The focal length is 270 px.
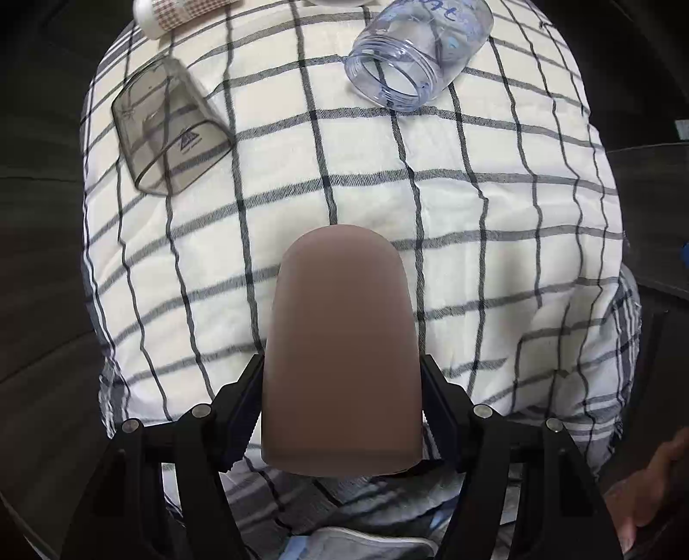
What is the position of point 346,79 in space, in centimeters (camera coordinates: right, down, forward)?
(0.4, -15.7, 14.9)

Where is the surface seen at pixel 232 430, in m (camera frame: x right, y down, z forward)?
(-0.033, 0.042, 0.069)

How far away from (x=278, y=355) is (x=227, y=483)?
8.58 inches

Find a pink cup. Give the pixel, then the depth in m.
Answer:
[340,353], 0.089 m

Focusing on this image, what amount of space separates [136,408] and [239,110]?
0.302m

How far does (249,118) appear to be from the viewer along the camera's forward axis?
153 millimetres

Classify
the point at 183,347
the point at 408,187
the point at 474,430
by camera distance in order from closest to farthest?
the point at 474,430 → the point at 408,187 → the point at 183,347

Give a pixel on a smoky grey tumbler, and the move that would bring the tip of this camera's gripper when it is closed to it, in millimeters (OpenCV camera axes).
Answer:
(170,127), offset (-135, -166, 17)

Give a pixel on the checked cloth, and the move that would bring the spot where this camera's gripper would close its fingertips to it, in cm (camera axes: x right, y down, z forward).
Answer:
[495, 267], offset (11.9, -5.4, 4.8)

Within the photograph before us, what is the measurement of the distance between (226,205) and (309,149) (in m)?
0.069

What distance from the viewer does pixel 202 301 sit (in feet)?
0.594

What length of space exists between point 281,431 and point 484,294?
17.3 centimetres

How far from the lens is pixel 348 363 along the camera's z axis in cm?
8.7

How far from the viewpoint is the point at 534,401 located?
207mm

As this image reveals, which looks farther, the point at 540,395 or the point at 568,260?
the point at 540,395

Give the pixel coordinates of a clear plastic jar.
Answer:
(420,58)

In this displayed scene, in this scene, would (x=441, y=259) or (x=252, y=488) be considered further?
(x=252, y=488)

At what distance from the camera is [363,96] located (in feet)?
0.500

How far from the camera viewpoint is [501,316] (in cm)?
18.6

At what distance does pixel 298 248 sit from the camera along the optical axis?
0.129m

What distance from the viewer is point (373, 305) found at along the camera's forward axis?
10.2cm
